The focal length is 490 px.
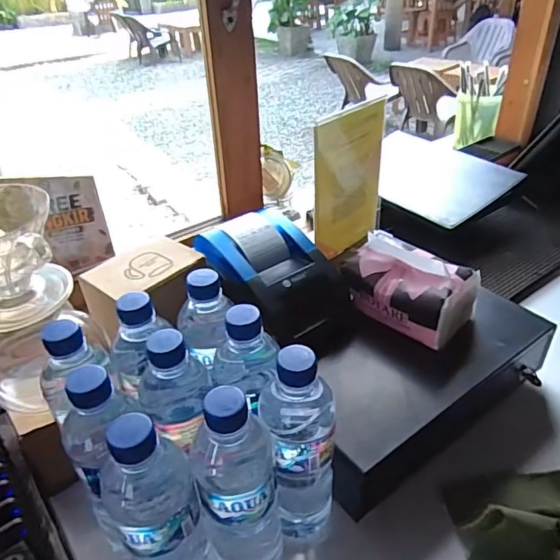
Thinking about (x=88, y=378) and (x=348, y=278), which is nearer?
(x=88, y=378)

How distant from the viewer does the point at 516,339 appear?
56.6 centimetres

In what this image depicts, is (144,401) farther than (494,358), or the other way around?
(494,358)

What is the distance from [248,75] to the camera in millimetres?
735

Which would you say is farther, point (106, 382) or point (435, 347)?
point (435, 347)

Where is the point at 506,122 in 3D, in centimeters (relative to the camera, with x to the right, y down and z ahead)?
(54.1, -37.6, 117.6)

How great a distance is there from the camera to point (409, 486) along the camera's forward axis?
20.42 inches

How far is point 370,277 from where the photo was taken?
584 millimetres

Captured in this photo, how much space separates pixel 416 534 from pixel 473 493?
0.268ft

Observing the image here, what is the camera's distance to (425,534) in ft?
1.577

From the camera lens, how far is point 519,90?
3.660 ft

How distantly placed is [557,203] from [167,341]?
0.897 metres

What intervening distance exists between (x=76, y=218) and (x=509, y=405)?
64.7cm

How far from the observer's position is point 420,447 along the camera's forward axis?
535mm

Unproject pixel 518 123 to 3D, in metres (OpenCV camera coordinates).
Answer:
(0.556, -0.364, 1.145)

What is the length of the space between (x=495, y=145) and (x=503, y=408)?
0.784m

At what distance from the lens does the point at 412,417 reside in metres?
0.491

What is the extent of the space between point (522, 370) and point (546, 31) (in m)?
0.809

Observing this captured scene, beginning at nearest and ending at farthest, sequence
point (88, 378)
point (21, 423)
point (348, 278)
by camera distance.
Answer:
point (88, 378) < point (21, 423) < point (348, 278)

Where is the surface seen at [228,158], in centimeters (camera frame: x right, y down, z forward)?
(-8.2, -19.2, 77.5)

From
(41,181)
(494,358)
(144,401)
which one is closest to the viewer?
(144,401)

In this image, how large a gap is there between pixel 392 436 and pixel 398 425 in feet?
0.056

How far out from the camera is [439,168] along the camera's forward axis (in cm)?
102.0
